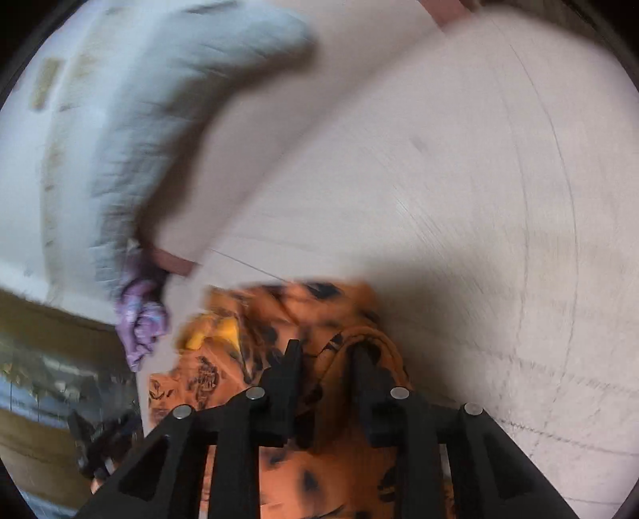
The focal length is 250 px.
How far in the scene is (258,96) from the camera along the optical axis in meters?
0.26

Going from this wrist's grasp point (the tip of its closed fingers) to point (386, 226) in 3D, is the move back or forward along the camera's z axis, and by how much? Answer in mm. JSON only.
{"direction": "forward", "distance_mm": 38}

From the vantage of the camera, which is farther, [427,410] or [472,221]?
[472,221]

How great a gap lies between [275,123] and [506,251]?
0.33 m

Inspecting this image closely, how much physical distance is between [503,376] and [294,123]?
0.37m

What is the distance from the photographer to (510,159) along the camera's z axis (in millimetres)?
110

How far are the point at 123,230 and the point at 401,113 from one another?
46.2 centimetres

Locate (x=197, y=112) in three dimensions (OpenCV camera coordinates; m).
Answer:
(-0.174, -0.233, 0.247)

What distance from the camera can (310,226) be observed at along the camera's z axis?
0.23 metres

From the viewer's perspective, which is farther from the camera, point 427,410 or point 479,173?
point 479,173

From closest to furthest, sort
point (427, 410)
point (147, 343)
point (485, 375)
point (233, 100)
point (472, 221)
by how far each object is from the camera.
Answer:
point (427, 410) < point (485, 375) < point (472, 221) < point (233, 100) < point (147, 343)

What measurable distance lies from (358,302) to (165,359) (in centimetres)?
49.6

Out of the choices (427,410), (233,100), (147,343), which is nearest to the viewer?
(427,410)

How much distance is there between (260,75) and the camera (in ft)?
0.78

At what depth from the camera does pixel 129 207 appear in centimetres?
29.7

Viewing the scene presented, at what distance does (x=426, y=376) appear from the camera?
11.8 centimetres

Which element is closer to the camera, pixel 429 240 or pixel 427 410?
pixel 427 410

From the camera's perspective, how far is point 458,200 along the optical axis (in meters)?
0.13

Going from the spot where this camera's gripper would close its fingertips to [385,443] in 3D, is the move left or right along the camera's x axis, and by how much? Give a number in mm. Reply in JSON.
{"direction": "right", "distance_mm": 18}

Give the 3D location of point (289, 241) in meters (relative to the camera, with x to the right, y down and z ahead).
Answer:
(-0.034, -0.040, 0.243)

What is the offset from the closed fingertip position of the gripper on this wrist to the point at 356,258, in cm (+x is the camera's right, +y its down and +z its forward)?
(2.3, -5.3, 4.8)

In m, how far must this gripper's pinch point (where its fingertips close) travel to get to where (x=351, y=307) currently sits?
0.03

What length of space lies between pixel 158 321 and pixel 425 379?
546mm

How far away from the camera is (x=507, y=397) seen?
0.280 feet

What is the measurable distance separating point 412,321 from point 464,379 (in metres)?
0.04

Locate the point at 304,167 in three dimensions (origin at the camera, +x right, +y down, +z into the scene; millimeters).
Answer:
(-23, -137, 275)

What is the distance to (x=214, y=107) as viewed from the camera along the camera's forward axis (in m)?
0.26
